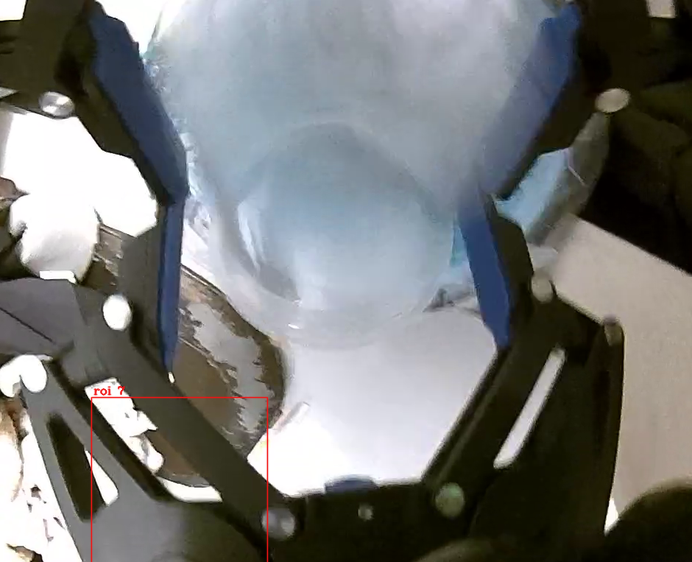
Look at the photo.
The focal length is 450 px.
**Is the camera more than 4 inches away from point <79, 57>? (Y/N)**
N.

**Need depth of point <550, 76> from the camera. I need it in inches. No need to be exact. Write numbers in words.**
Three inches.

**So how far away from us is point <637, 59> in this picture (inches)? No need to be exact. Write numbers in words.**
Two inches.

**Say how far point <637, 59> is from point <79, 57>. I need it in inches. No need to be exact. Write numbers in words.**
Four inches.

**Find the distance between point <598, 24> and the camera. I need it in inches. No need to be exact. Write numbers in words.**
Two inches.

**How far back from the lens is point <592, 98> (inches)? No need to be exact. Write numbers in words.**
Three inches.

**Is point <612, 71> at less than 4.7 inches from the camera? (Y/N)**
Y.

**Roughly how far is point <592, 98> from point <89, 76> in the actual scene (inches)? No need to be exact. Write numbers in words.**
Four inches.

